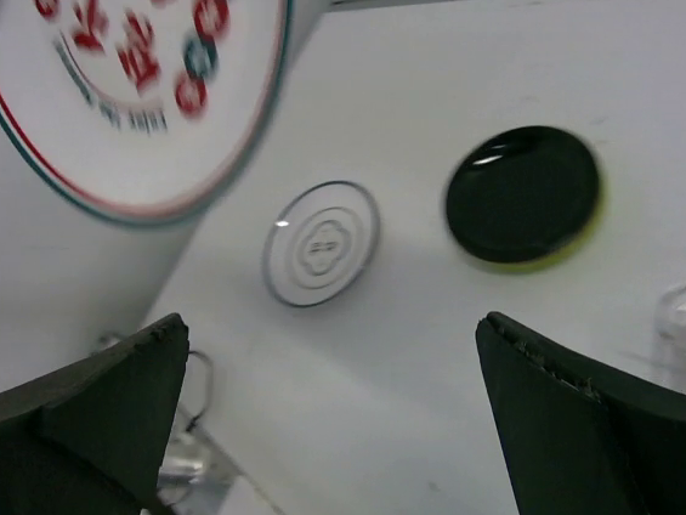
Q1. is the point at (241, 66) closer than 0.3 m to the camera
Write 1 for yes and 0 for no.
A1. 1

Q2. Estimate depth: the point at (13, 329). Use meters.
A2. Its depth is about 0.76 m.

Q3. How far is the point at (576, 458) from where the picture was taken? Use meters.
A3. It's roughly 0.09 m from the lens.

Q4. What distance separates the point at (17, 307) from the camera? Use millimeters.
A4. Depth: 751 mm.

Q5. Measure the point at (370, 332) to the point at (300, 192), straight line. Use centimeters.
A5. 26 cm or so.

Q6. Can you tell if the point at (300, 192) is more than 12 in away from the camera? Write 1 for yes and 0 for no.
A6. 1

